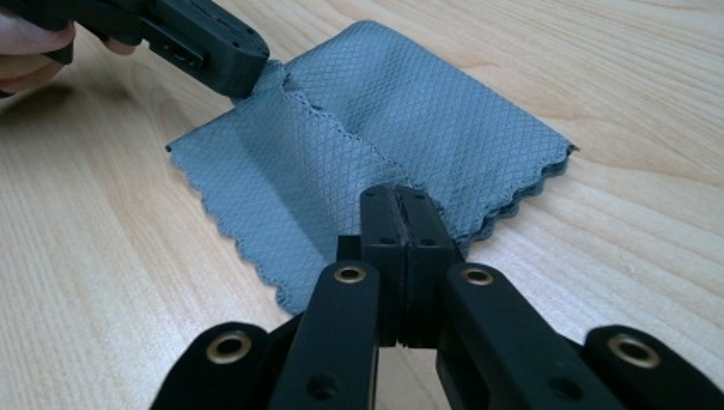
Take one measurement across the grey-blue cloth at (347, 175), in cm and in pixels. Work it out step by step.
Physical size ≈ 11.4 cm
Edges: (247, 257), (468, 77)
Size in the image = √((468 - 247)² + (257 - 77)²) = 285 px
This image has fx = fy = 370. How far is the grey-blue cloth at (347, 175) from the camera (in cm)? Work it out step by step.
Distance = focal length × physical size / size in the image = 370 × 11.4 / 285 = 14.8 cm
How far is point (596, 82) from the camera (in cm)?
16.4
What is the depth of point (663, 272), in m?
0.117
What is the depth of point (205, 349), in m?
0.057
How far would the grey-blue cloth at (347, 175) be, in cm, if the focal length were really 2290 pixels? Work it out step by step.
Distance = focal length × physical size / size in the image = 2290 × 11.4 / 285 = 91.6 cm
